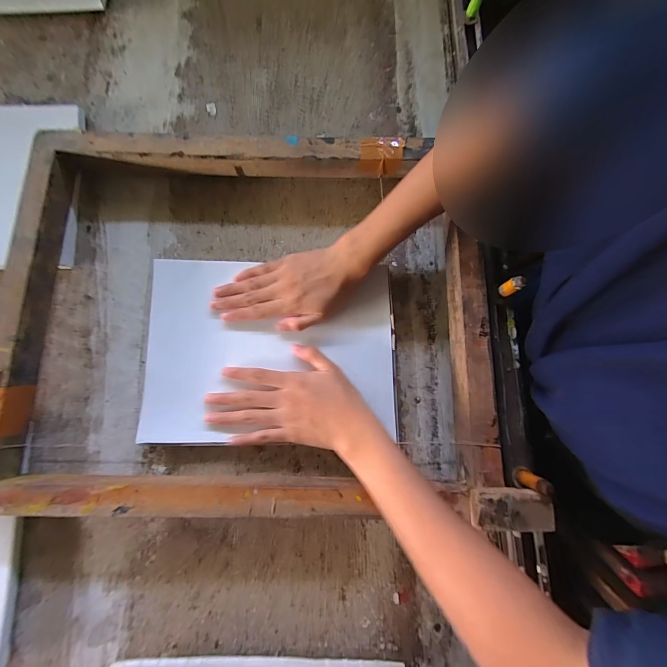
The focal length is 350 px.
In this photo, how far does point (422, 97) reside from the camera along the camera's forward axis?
45.7cm

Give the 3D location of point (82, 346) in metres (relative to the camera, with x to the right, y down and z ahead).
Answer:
(-0.288, 0.014, 0.386)

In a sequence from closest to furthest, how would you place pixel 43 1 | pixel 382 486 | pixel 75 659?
pixel 382 486
pixel 75 659
pixel 43 1

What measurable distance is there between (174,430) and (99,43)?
532 mm

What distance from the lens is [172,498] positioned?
32.2 cm

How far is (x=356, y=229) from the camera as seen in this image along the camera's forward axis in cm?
36.2

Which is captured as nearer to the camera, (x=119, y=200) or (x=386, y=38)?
(x=119, y=200)

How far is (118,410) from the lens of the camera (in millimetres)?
379

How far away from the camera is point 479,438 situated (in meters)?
0.35

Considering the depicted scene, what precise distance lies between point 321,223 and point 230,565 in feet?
1.27

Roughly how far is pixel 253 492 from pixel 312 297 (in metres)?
0.20

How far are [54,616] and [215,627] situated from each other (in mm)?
158

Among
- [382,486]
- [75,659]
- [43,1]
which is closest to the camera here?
[382,486]

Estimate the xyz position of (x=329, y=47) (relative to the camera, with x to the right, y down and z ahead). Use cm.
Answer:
(-0.6, -39.8, 45.9)

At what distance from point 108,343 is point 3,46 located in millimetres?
449

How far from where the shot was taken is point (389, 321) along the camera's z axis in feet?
1.29

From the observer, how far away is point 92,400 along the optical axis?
37.8 centimetres

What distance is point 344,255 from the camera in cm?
35.9

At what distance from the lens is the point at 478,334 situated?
0.36 metres

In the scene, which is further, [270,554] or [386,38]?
[386,38]

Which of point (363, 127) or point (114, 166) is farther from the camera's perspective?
point (363, 127)

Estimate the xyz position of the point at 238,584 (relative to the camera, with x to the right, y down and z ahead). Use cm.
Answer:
(-9.7, 25.2, 36.2)

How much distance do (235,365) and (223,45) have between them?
43.9 cm
